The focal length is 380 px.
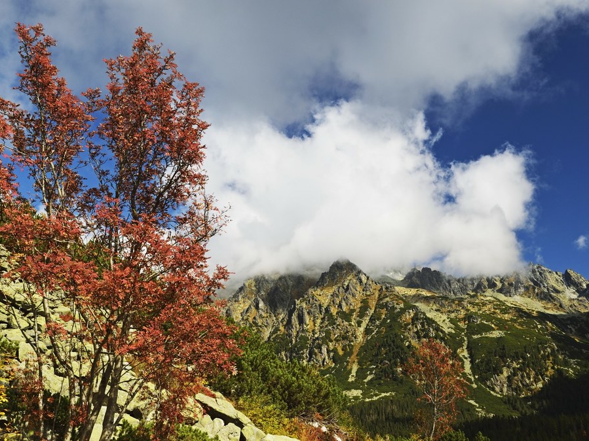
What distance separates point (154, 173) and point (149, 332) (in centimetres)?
565

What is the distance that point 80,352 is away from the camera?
12471mm

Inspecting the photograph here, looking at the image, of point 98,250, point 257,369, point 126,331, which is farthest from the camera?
point 257,369

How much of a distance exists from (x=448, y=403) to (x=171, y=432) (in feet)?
120

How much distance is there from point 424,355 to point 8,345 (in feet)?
124

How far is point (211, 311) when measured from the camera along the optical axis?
1271 centimetres

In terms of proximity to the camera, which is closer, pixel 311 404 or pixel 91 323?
pixel 91 323

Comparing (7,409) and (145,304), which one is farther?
(7,409)

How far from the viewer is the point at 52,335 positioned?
416 inches

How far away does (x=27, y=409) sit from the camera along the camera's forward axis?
1225cm

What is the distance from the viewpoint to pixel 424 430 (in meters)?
42.5

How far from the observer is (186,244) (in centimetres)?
1196

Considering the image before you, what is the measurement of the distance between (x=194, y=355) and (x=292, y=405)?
21071 millimetres

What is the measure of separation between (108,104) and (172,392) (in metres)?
9.82

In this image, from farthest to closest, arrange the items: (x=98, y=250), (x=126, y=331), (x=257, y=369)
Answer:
(x=257, y=369)
(x=98, y=250)
(x=126, y=331)

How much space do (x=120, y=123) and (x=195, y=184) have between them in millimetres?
3058

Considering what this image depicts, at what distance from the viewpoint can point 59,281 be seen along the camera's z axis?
35.3 feet

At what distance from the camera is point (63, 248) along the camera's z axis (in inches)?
476

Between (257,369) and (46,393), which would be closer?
(46,393)

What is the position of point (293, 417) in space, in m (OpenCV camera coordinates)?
(-0.03, 14.81, 28.27)

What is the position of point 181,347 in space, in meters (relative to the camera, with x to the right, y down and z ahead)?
(-3.26, 3.68, 11.02)

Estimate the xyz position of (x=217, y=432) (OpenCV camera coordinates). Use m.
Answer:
(-4.14, 11.41, 20.47)

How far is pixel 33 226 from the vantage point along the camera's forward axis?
36.9 feet
